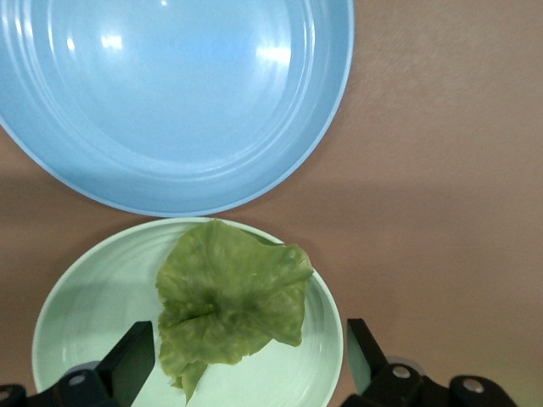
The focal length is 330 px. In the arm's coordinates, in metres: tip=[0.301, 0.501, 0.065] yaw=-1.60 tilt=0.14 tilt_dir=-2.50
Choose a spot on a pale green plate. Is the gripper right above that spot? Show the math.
Pale green plate: pixel (85, 280)
Going straight down, the gripper lands at: (251, 308)
Error right in the image ≈ -0.104 m
Error up in the image ≈ 0.003 m
Image right, in the arm's axes = (cos(yaw), sin(yaw)) = (cos(-1.60), sin(-1.60)) = (-0.029, -1.000)
Image up, in the arm's axes = (-sin(yaw), cos(yaw)) = (1.000, -0.029)
Move = error right × image right + error up × image up = -0.104 × (-0.029, -1.000) + 0.003 × (1.000, -0.029) = (0.006, 0.104) m
New position = tip + move = (0.301, 0.501) + (0.006, 0.104) = (0.307, 0.605) m
Distance to move = √(0.006² + 0.104²) = 0.104 m
Lined up (within 0.02 m)? 0.104 ≥ 0.02, so no
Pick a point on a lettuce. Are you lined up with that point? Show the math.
Lettuce: pixel (230, 298)
Going straight down, the gripper lands at: (251, 308)
Error right in the image ≈ -0.011 m
Error up in the image ≈ 0.006 m
Image right, in the arm's axes = (cos(yaw), sin(yaw)) = (cos(-1.60), sin(-1.60)) = (-0.029, -1.000)
Image up, in the arm's axes = (-sin(yaw), cos(yaw)) = (1.000, -0.029)
Move = error right × image right + error up × image up = -0.011 × (-0.029, -1.000) + 0.006 × (1.000, -0.029) = (0.006, 0.011) m
New position = tip + move = (0.301, 0.501) + (0.006, 0.011) = (0.307, 0.512) m
Distance to move = √(0.006² + 0.011²) = 0.013 m
Lined up (within 0.02 m)? 0.013 < 0.02, so yes
